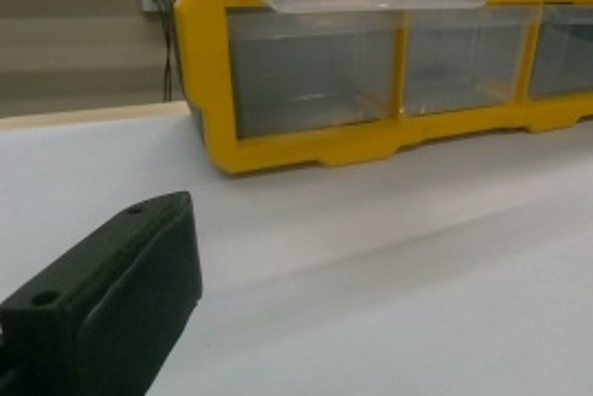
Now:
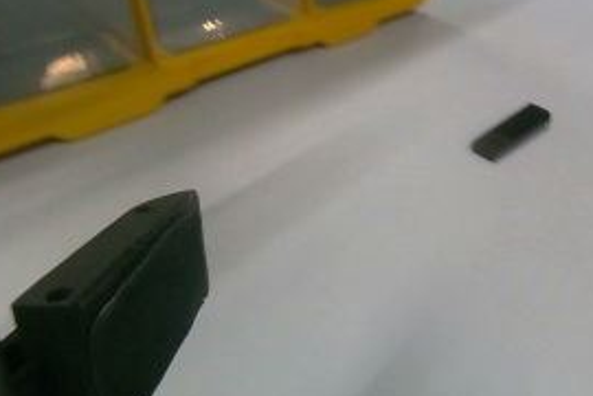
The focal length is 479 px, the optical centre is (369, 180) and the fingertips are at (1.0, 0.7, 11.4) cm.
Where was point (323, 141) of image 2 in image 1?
[525, 203]
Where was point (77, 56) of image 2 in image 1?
[338, 108]
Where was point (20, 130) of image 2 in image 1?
[298, 152]
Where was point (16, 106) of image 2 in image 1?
[301, 134]
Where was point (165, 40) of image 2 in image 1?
[407, 105]
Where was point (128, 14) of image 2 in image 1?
[388, 81]
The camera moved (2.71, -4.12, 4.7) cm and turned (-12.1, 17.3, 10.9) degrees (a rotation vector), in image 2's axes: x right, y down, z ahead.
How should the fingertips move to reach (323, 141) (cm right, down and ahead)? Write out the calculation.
Match in image 1: (525, 203)
Lens distortion: small
Corrected for the turn = (525, 203) rotated by (12.1, -17.3, -10.9) degrees = (369, 87)
Disparity in y = 87 - 141 = -54 px
Pixels from centre = 87 - 180 = -93 px
Depth = (focal length * move down - pixels from centre * move ahead) / disparity = (479 * (-4.12) - (-93) * 4.7) / (-54) = (-1973.48 - (-437.1)) / (-54) = -1536.38 / (-54) = 28.5 cm
Right of the camera = (x - centre x) * depth / focal length = (323 - 369) * 28.5 / 479 = -2.7 cm
Down from the camera = (y - centre y) * depth / focal length = (141 - 180) * 28.5 / 479 = -2.3 cm
Offset = (right, down, depth) - fingertips = (-2.7, -2.3, 28.5) - (1.0, 0.7, 11.4) = (-3.7, -3.0, 17.1) cm
Between the fingers? no
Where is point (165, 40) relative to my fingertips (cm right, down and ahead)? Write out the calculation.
Match in image 1: (407, 105)
Lens distortion: small
Corrected for the turn = (407, 105) rotated by (12.1, -17.3, -10.9) degrees = (232, 0)
Disparity in x = 232 - 165 = 67 px
Pixels from centre = 232 - 369 = -137 px
Depth = (focal length * move right - pixels from centre * move ahead) / disparity = (479 * 2.71 - (-137) * 4.7) / 67 = (1298.09 - (-643.9)) / 67 = 1941.99 / 67 = 29.0 cm
Right of the camera = (x - centre x) * depth / focal length = (165 - 369) * 29.0 / 479 = -12.4 cm
Down from the camera = (y - centre y) * depth / focal length = (40 - 180) * 29.0 / 479 = -8.5 cm
Offset = (right, down, depth) - fingertips = (-12.4, -8.5, 29.0) - (1.0, 0.7, 11.4) = (-13.4, -9.2, 17.6) cm
Between the fingers? no
